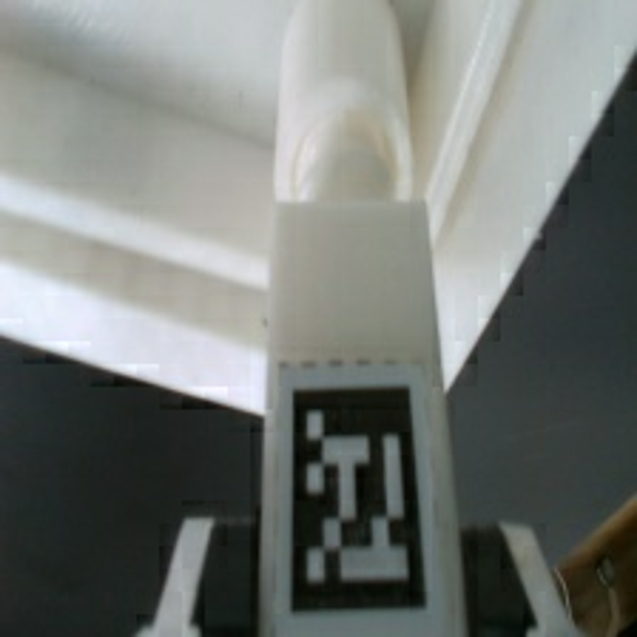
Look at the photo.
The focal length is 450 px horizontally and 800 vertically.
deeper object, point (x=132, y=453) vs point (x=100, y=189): Point (x=132, y=453)
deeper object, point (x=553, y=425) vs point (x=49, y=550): Point (x=49, y=550)
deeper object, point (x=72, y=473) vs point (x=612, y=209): Point (x=72, y=473)
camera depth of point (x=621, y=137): 14 cm
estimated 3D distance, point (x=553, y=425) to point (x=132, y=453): 20 cm
